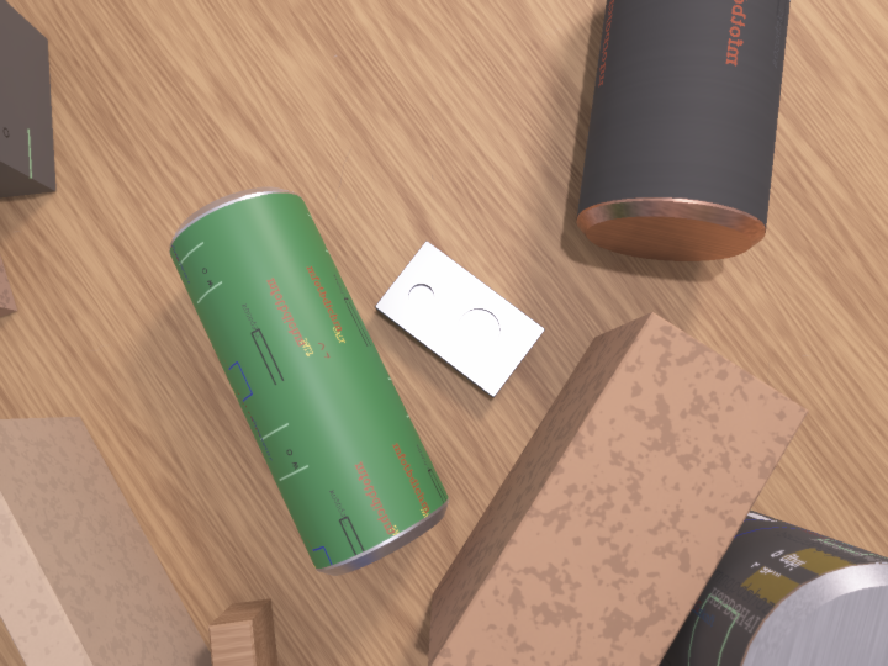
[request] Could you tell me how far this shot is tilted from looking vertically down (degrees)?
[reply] 6
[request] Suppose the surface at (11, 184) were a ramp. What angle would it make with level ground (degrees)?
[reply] 90
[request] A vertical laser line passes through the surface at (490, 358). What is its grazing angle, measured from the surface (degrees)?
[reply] 90
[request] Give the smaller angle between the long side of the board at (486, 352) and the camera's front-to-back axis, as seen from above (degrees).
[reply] 53
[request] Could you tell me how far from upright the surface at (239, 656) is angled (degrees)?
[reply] 90
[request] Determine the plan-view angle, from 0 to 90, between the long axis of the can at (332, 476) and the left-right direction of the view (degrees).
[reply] 64
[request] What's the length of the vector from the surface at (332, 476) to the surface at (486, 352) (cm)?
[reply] 8.2
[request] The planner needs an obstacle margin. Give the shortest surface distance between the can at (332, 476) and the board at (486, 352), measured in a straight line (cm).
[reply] 1.0
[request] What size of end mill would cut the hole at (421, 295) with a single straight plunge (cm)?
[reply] 1.1
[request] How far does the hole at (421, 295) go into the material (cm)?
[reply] 0.5
